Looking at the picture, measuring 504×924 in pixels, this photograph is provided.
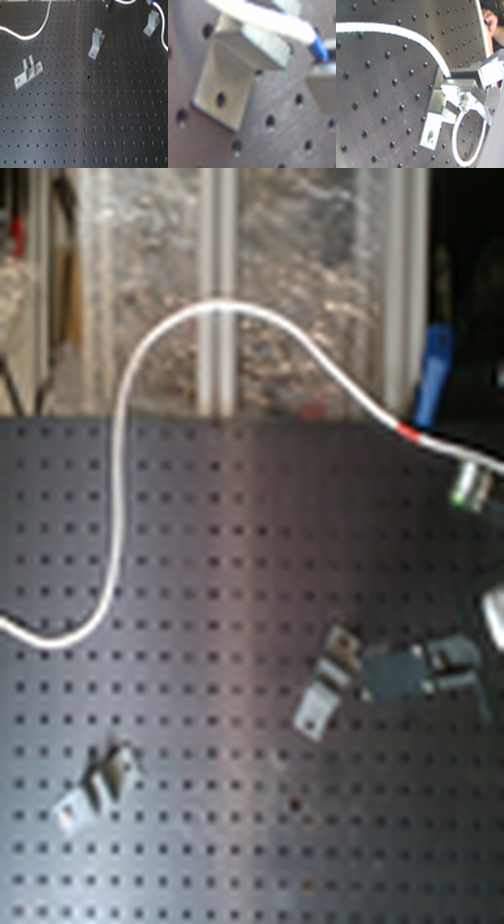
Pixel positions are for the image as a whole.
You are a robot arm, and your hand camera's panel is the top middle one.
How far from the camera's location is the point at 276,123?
0.185 meters

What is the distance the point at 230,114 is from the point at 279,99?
0.036m

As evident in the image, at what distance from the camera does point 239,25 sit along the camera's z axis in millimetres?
138

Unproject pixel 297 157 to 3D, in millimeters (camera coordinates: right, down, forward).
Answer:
(28, 34, 197)

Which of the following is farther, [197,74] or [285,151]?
[285,151]

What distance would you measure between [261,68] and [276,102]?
2.7 cm

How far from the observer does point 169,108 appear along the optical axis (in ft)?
0.483

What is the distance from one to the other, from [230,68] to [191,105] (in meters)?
0.025

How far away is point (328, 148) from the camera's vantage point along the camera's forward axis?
213 mm

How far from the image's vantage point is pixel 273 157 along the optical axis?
0.185 meters

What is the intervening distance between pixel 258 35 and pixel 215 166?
5.7 cm

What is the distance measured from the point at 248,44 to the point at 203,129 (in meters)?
0.041

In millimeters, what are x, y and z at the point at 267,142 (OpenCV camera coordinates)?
(9, 25, 182)

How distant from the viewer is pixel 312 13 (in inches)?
7.91

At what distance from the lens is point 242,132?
17.2 cm

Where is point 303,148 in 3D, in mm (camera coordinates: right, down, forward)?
(33, 30, 199)

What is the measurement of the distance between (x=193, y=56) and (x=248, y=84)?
0.105ft

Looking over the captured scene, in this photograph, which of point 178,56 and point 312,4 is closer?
point 178,56

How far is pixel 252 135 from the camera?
0.176m

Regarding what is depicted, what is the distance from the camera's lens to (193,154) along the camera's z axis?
155 mm
